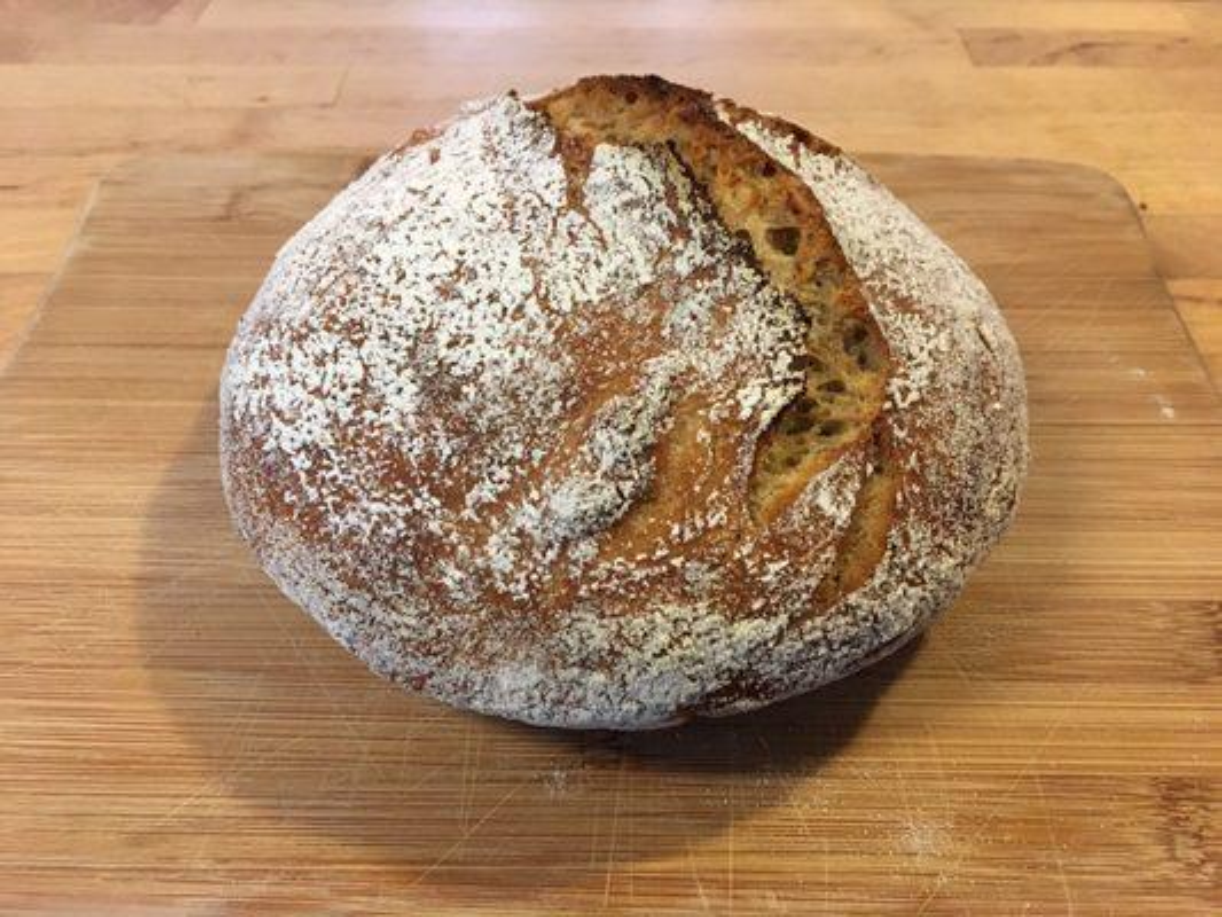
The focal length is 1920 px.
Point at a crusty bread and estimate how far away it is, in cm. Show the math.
Position in the image: (620, 409)
Opposite edges: (221, 409), (1019, 416)
Size in the image = √((1019 − 221)² + (416 − 409)²) = 798 px
Real size ≈ 21.5 cm
Distance = focal length × real size / size in the image = 1920 × 21.5 / 798 = 51.7 cm
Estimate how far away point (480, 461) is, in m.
0.508
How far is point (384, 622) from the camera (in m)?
0.520
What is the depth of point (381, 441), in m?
0.514
